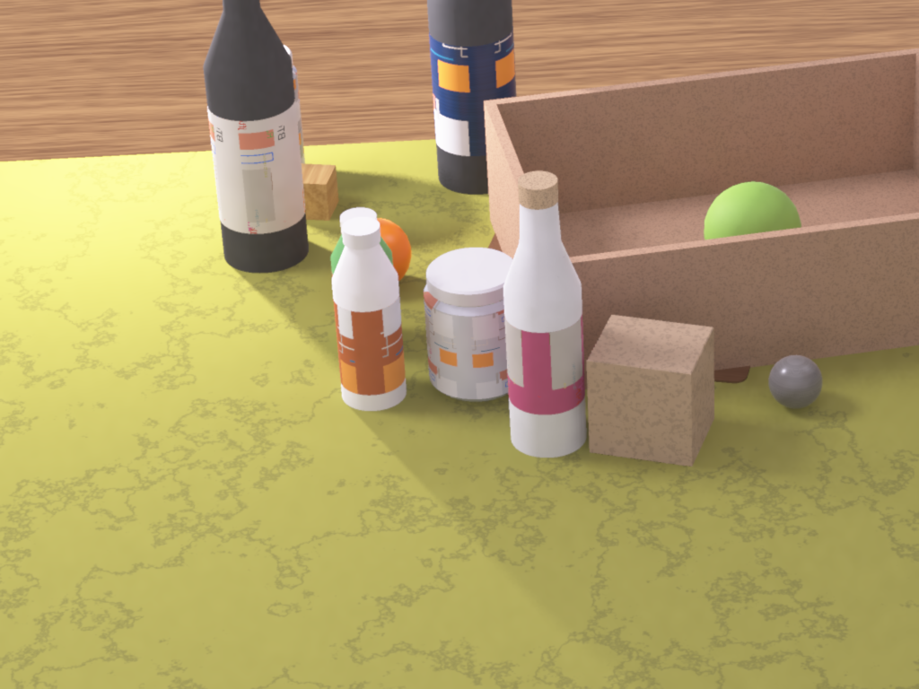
Let's figure out how wide the ball located at [795, 381] is. Answer in metres. 0.04
What's your best estimate of how long the bottle located at [368, 320] is (metres)? 0.16
i wonder if the bottle located at [368, 320] is wider than 0.1 m
Yes or no? no
